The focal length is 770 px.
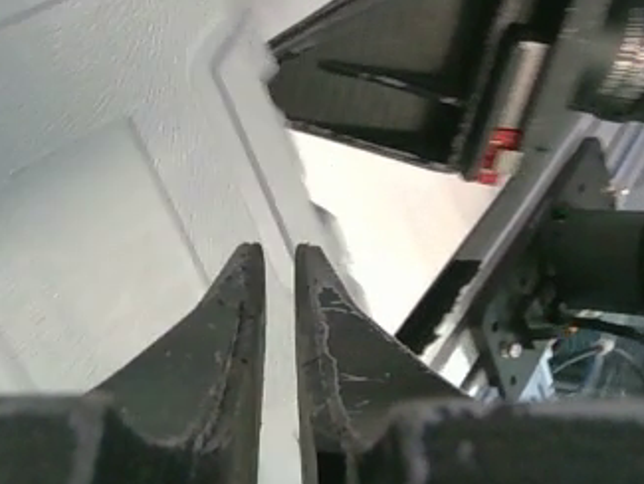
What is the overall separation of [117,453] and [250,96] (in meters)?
0.203

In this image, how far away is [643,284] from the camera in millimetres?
436

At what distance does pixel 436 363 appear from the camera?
0.409 m

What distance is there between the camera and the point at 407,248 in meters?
0.389

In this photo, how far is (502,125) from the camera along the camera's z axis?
24.0 centimetres

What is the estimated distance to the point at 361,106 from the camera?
24.8cm

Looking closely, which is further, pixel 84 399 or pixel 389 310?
pixel 389 310

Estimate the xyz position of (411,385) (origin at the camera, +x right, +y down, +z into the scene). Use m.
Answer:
(0.009, 0.015, 0.084)

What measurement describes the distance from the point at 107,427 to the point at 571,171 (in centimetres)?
50.9

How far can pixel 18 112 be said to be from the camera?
0.229 meters

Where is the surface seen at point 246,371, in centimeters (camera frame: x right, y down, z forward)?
(-0.9, 1.5, 8.9)

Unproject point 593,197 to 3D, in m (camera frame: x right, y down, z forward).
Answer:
(0.187, -0.032, 0.538)

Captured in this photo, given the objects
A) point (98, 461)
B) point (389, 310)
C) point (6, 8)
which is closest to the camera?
point (98, 461)

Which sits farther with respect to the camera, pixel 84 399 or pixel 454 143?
pixel 454 143

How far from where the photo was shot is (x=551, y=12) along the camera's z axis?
0.747ft

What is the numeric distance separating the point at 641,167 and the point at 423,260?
0.307 meters

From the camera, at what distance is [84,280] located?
25.0 cm

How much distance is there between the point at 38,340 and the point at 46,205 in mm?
43

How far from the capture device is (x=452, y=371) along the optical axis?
422 millimetres

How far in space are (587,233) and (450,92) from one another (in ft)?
0.812

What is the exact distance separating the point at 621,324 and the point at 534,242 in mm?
78

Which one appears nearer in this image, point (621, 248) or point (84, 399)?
point (84, 399)

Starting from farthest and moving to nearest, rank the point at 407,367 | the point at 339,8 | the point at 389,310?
the point at 389,310, the point at 339,8, the point at 407,367
